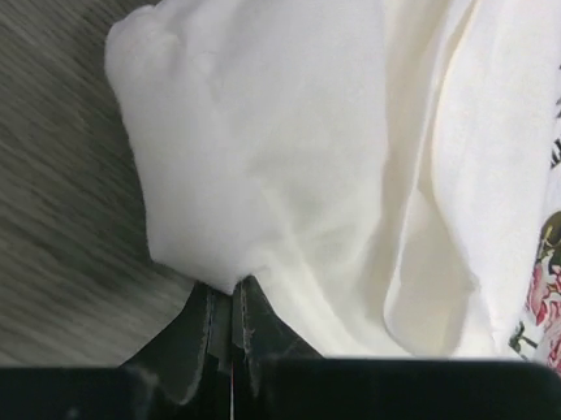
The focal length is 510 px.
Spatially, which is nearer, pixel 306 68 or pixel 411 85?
pixel 306 68

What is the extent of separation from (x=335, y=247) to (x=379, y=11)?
0.251 ft

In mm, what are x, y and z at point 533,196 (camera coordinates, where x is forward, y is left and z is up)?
(215, -102, 5)

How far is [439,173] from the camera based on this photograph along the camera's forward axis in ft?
0.623

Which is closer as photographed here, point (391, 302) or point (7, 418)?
point (7, 418)

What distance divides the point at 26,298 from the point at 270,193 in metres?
0.074

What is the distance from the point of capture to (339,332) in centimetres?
18.4

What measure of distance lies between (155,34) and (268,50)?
33 mm

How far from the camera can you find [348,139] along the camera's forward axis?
16.4 centimetres

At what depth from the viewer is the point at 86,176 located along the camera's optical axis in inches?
5.34

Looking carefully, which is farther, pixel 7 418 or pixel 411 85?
pixel 411 85

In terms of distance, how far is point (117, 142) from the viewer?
0.454ft

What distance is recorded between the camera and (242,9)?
0.143 m

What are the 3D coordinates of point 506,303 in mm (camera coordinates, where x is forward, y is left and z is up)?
(215, -92, -39)

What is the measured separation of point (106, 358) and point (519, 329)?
0.207 m

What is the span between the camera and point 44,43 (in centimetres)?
12.3

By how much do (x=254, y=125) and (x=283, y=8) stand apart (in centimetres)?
3.4

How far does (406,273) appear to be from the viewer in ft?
0.644

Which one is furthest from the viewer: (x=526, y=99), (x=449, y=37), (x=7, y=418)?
(x=526, y=99)

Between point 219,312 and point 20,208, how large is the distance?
6.0cm

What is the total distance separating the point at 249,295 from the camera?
122 mm

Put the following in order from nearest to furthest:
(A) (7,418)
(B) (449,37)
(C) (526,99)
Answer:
1. (A) (7,418)
2. (B) (449,37)
3. (C) (526,99)

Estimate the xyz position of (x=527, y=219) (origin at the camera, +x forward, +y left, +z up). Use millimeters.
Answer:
(215, -100, -4)
